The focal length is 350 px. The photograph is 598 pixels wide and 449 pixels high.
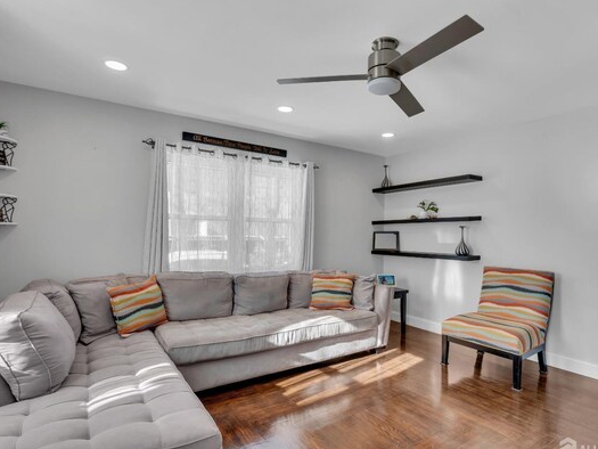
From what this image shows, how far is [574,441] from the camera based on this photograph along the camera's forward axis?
80.8 inches

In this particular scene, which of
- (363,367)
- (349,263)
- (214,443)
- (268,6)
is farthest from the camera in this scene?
(349,263)

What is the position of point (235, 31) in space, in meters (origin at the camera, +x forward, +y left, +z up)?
(2.13, 0.38, 1.16)

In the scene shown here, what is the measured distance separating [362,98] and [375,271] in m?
2.89

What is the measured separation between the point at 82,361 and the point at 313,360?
1.79 metres

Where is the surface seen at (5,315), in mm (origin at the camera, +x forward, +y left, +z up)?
(1713, 1388, -431)

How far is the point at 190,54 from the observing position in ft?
8.00

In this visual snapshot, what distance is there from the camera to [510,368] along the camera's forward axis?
10.6ft

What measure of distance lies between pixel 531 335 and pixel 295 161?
3107 mm

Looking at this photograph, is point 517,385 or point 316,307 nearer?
point 517,385

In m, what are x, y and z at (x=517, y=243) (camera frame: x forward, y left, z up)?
(3.61, -2.34, -0.20)

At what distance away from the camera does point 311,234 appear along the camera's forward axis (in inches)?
173

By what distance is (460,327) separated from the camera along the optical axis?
308 cm

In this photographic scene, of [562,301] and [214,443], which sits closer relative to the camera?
[214,443]

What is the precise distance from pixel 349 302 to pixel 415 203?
1.92 meters

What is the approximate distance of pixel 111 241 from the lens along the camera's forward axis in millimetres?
3375

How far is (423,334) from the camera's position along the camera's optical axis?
169 inches

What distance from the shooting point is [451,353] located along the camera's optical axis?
11.8 feet

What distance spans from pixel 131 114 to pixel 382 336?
3.37 meters

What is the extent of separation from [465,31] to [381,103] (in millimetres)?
1590

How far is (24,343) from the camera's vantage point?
66.7 inches

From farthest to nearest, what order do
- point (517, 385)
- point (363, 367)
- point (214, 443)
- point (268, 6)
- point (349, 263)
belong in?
point (349, 263), point (363, 367), point (517, 385), point (268, 6), point (214, 443)

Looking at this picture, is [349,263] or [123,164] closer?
[123,164]
